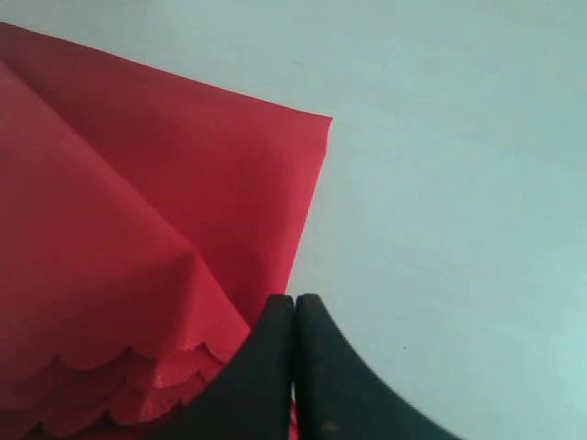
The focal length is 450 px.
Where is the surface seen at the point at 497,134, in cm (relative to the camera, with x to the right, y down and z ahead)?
(13.3, -4.4, 29.4)

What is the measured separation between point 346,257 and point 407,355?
0.07m

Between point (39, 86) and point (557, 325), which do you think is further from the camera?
point (557, 325)

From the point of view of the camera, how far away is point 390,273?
276 millimetres

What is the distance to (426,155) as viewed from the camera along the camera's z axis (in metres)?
0.29

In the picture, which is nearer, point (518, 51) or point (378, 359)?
point (378, 359)

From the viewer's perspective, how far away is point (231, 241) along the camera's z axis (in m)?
0.26

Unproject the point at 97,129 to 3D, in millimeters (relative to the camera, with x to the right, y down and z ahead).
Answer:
(-110, -41, 259)

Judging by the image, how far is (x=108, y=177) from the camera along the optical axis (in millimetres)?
257

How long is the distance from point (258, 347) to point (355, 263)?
0.629 feet

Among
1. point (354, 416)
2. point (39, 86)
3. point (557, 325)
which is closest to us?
point (354, 416)

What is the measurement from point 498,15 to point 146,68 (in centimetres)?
23.1

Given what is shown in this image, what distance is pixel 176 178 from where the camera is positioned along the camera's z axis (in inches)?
10.31

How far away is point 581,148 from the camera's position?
29.9 centimetres

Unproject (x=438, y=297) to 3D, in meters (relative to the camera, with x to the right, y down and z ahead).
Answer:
(0.090, 0.058, 0.278)

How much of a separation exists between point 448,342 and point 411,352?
0.02 metres

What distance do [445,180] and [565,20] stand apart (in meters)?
0.14

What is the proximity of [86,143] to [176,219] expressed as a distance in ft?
0.22

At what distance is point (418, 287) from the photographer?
0.28 meters

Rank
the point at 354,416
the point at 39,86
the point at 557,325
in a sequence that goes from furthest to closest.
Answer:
the point at 557,325 > the point at 39,86 > the point at 354,416

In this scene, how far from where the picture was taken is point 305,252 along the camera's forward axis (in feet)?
0.89

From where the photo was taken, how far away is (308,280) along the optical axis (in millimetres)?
270

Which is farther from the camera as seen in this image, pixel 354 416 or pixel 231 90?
pixel 231 90
